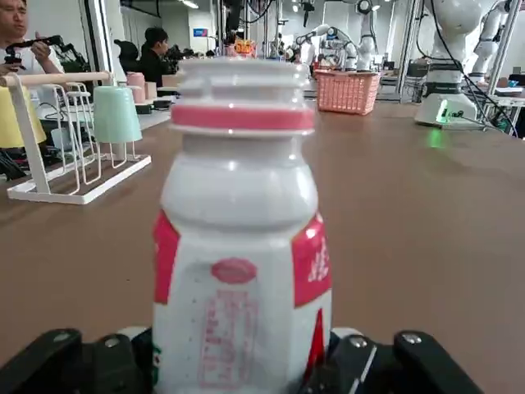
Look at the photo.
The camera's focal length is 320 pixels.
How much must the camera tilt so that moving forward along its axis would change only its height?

Around 67°.

